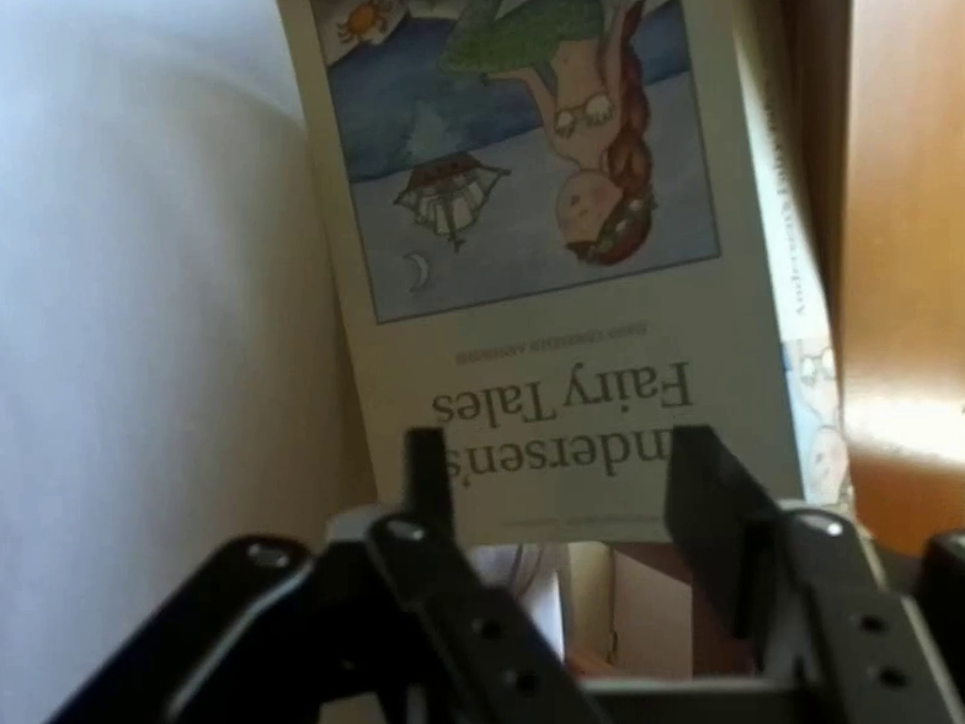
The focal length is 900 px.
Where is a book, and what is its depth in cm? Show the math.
Location: (542, 62)
Endpoints: (331, 252), (796, 177)
Size in pixels = √((796 − 331)² + (252 − 177)²) = 471 px
Physical size ≈ 13.2 cm
Depth = focal length × physical size ÷ size in pixels = 900 × 13.2 ÷ 471 = 25.2 cm
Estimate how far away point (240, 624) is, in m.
0.104
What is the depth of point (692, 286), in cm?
23.6
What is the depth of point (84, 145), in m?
0.246
